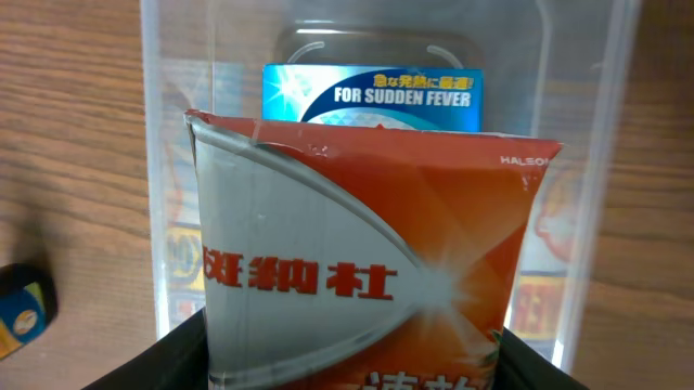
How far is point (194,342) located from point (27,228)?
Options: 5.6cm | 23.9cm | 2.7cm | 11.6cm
23.9cm
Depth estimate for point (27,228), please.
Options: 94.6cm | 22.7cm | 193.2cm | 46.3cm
22.7cm
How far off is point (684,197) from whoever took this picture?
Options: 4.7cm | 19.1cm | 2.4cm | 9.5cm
19.1cm
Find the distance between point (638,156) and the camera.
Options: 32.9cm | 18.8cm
18.8cm
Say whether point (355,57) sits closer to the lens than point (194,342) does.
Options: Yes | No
No
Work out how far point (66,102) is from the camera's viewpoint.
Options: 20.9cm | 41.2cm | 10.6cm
20.9cm
